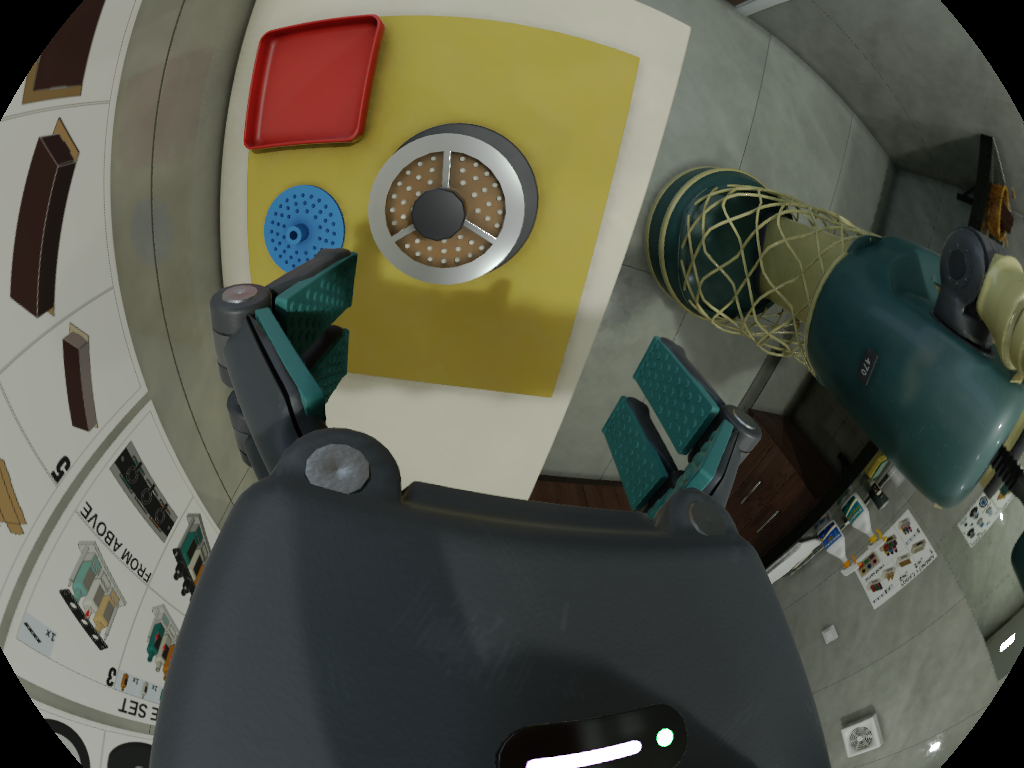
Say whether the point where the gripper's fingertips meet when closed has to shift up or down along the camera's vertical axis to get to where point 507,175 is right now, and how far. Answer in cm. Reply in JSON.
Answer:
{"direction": "up", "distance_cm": 12.2}

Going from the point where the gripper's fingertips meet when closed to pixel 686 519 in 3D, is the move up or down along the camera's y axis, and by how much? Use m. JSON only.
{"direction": "down", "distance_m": 0.034}

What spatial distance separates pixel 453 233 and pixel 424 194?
0.097ft

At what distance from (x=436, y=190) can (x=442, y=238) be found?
0.030 metres

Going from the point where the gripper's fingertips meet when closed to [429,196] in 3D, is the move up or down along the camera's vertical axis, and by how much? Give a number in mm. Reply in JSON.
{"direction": "up", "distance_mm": 96}

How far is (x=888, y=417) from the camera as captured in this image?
0.320 m

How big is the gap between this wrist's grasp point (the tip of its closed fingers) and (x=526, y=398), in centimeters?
28.5

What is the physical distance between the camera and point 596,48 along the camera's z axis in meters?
0.196

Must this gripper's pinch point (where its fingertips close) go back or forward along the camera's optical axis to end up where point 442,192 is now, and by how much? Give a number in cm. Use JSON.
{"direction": "forward", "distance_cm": 4.6}

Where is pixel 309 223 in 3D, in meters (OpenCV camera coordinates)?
(-0.194, -0.153, 0.268)

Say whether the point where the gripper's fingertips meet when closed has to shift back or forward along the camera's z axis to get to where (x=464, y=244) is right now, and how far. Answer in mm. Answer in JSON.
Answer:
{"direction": "forward", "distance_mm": 98}

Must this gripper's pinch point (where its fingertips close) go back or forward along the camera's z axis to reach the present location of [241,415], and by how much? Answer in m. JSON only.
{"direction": "back", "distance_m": 0.058}

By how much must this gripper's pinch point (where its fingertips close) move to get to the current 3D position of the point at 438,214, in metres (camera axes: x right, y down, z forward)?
(-0.037, -0.086, 0.054)

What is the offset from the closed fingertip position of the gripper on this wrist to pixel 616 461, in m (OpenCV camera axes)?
(0.048, 0.044, 0.006)

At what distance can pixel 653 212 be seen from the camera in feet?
3.291

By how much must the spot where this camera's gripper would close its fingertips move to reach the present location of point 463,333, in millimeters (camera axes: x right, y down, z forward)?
(-44, -40, 222)

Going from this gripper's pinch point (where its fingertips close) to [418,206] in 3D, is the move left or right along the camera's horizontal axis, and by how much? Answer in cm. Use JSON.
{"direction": "left", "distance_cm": 4.8}

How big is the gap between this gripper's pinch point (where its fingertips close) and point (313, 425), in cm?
8.7

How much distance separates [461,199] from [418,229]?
3.1 cm

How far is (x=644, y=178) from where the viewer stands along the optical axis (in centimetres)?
27.4
